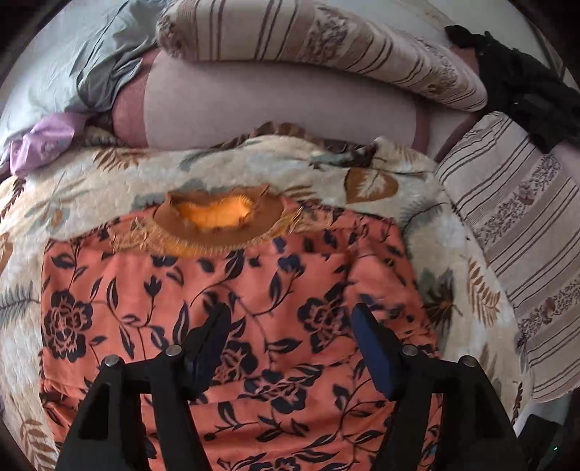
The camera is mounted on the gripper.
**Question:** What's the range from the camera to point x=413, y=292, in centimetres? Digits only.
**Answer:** 25.4

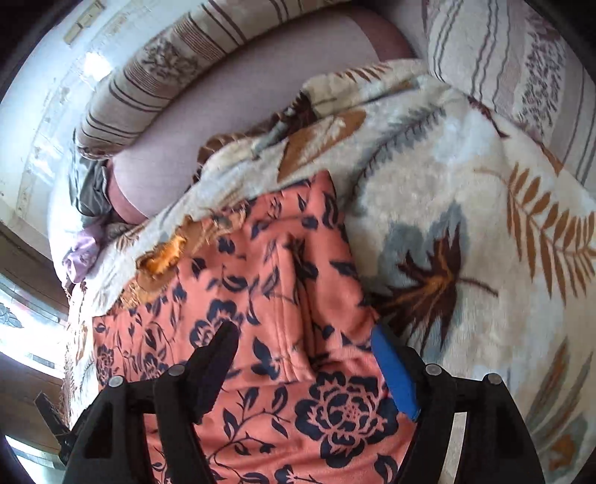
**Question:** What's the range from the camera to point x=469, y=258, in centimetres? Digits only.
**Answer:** 14.1

